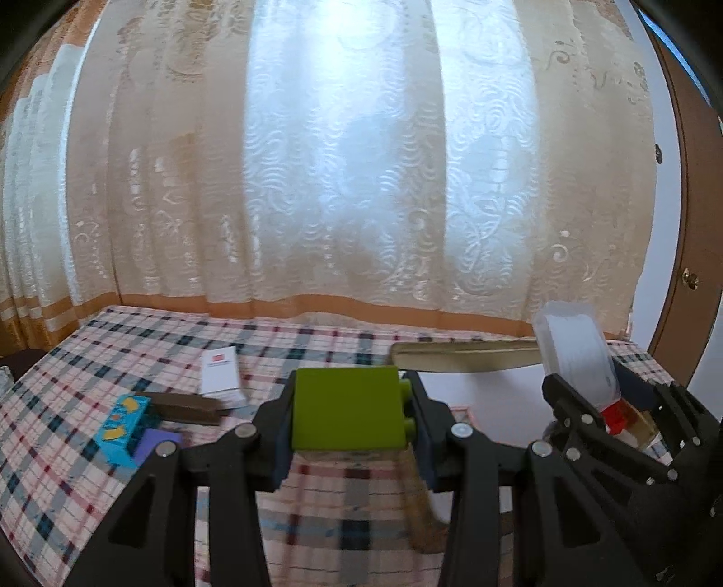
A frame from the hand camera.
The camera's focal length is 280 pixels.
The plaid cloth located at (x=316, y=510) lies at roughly 6.2 inches from the camera.
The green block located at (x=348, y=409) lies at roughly 3.5 inches from the camera.
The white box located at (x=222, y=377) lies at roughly 9.8 inches from the camera.
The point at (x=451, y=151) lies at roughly 12.0 inches from the camera.
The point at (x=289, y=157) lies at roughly 12.4 inches from the camera.
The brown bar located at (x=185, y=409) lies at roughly 8.0 inches from the camera.
